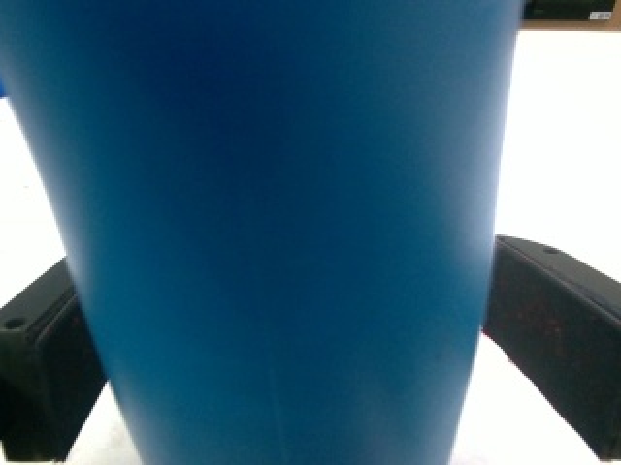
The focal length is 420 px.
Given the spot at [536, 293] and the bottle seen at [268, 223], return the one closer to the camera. bottle seen at [268, 223]
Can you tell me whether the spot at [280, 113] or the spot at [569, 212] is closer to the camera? spot at [280, 113]
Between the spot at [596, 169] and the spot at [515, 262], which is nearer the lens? spot at [515, 262]
